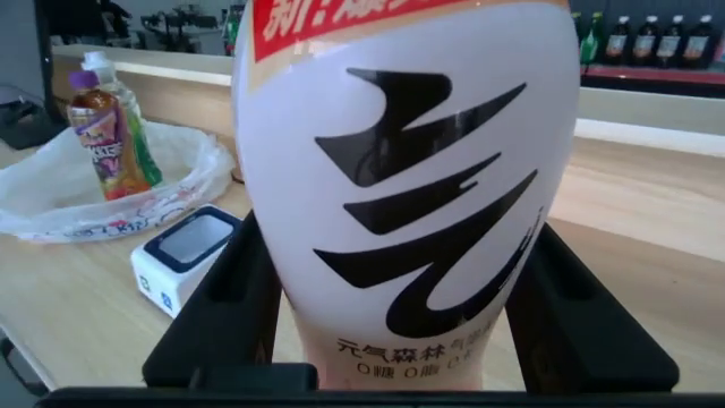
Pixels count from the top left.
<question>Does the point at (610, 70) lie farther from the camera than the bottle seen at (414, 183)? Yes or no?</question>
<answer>Yes.</answer>
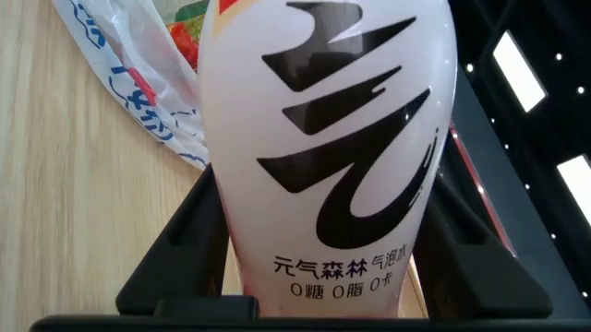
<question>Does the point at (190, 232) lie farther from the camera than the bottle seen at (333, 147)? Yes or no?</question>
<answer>Yes.</answer>
